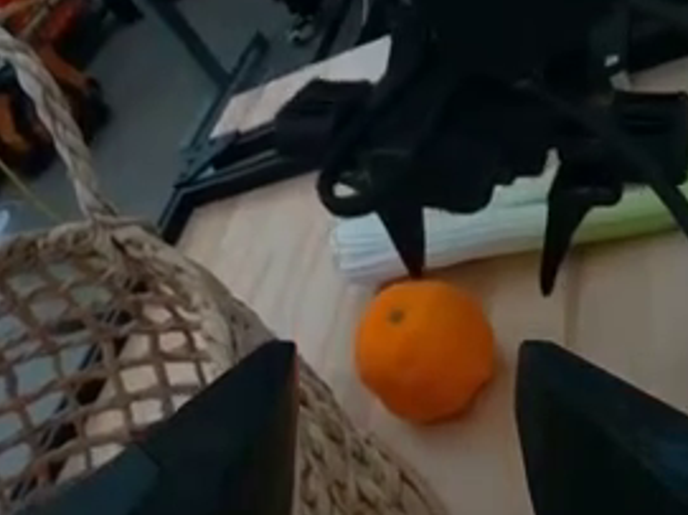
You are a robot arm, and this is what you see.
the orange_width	7.3 centimeters
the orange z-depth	42.1 centimeters
